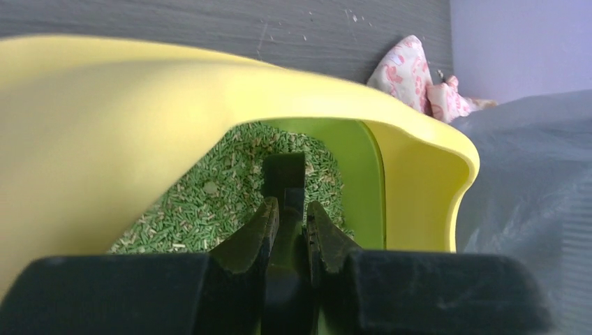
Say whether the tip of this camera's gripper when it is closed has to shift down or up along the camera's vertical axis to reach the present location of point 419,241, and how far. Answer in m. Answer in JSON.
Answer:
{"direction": "down", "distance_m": 0.030}

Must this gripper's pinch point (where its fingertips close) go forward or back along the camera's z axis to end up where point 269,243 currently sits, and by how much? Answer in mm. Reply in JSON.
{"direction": "back", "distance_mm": 55}

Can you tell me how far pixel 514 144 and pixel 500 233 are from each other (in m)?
0.073

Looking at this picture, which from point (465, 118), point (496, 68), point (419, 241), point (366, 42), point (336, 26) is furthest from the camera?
point (496, 68)

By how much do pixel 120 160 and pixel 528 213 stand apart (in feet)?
0.811

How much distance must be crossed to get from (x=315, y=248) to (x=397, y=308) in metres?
0.053

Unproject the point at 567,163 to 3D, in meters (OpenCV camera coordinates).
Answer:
(0.183, -0.004, 0.201)

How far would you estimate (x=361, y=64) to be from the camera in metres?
0.386

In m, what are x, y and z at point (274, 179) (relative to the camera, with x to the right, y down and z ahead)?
(-0.013, 0.006, 0.179)

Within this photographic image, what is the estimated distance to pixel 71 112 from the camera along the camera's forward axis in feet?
0.262

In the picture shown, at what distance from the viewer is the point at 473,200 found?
0.232 metres

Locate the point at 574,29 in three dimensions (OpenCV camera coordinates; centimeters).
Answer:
(50.6, -25.4, 54.3)

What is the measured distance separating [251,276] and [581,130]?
26.6 cm

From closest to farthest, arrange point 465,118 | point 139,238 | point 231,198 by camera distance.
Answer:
point 139,238
point 231,198
point 465,118

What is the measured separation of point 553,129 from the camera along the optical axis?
0.226 metres

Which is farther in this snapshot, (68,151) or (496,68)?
(496,68)

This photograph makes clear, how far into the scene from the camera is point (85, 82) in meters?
0.087

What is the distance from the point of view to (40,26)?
15.7 centimetres

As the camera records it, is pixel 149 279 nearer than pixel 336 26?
Yes

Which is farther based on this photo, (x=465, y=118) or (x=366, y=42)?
(x=366, y=42)

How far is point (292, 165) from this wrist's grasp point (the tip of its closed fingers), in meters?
0.040

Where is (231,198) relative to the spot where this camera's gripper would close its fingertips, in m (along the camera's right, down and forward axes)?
(-0.046, 0.004, 0.076)

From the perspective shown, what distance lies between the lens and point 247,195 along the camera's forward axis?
235 millimetres

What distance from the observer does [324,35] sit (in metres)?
0.332

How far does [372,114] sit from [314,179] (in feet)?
0.523

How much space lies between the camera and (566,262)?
19.1 centimetres

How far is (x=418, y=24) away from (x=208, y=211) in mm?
500
